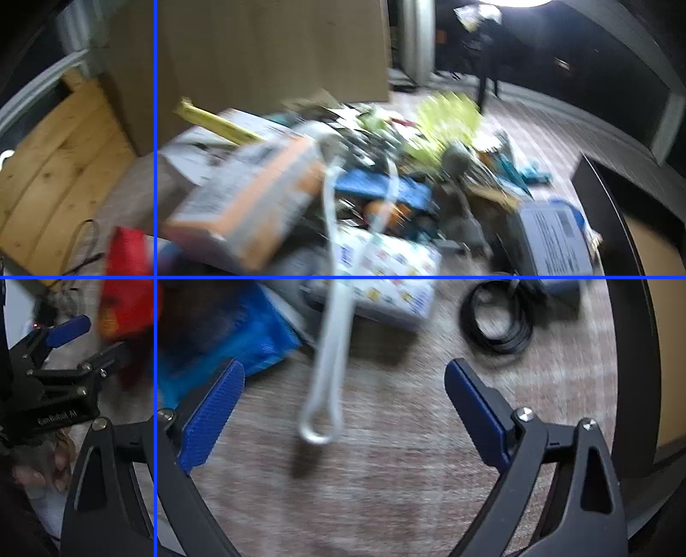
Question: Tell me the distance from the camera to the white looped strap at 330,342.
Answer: Depth: 13.9 cm.

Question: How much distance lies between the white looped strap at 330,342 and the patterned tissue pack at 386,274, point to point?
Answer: Roughly 5.1 cm.

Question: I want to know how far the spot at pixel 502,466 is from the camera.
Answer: The depth is 5.3 cm.

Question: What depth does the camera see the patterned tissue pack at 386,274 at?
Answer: Estimated at 15.3 cm.

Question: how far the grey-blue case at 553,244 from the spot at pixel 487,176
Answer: Roughly 7.7 cm in a straight line.

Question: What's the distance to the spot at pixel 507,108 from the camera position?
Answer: The spot at pixel 507,108 sits about 34.2 cm away.

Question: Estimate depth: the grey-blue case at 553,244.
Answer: Looks like 14.8 cm.

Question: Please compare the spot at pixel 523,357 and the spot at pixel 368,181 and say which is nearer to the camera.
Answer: The spot at pixel 523,357 is closer.

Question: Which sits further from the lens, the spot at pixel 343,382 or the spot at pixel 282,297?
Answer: The spot at pixel 282,297.

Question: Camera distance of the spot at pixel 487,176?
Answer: It's 17.9 cm away.

